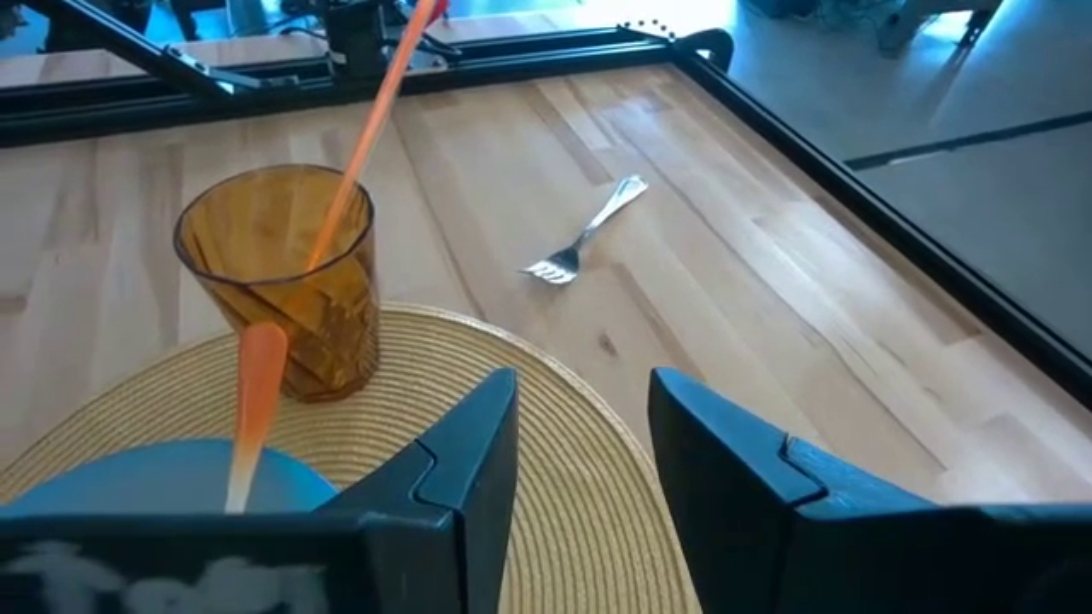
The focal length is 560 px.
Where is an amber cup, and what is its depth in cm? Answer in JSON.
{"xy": [248, 227], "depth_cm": 28.7}
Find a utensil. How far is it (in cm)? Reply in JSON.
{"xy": [263, 340], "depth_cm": 22.0}
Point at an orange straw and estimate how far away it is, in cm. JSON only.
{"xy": [412, 36], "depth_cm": 26.2}
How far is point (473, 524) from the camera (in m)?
0.063
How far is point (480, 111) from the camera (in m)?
0.565
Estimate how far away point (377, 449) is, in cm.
30.8
